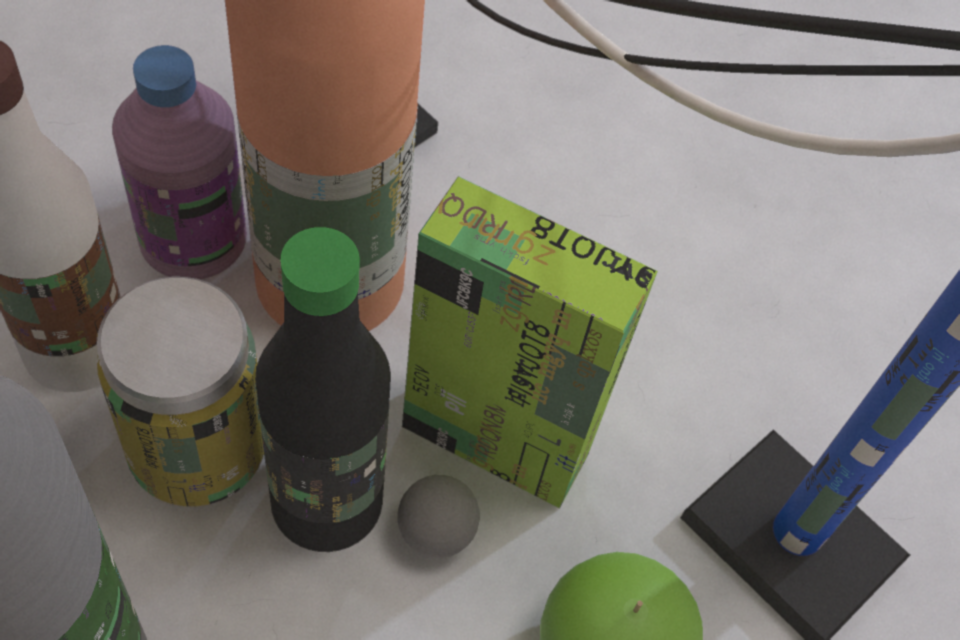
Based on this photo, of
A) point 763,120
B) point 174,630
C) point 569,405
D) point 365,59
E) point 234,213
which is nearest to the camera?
point 365,59

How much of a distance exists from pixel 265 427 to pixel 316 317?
9.8cm

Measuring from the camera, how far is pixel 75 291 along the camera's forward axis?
632 mm

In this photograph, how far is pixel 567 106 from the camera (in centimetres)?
84.7

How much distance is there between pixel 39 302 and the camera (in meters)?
0.628

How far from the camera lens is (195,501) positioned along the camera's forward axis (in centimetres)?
66.8

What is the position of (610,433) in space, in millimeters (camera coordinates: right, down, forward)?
(74, 64, 725)

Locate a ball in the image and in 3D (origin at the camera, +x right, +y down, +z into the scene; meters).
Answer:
[438,516], at (-0.021, 0.099, 0.645)

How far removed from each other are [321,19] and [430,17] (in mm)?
357

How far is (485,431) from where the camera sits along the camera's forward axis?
0.669m

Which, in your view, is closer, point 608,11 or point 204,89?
point 204,89

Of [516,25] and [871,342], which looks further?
[871,342]

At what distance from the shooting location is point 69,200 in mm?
593

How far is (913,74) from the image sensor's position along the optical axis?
45.1cm

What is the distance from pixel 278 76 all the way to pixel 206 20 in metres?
0.332

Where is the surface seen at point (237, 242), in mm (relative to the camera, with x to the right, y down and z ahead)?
(-142, -45, 750)

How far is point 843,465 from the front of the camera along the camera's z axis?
0.597 meters

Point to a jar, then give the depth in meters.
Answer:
(182, 389), 0.582 meters
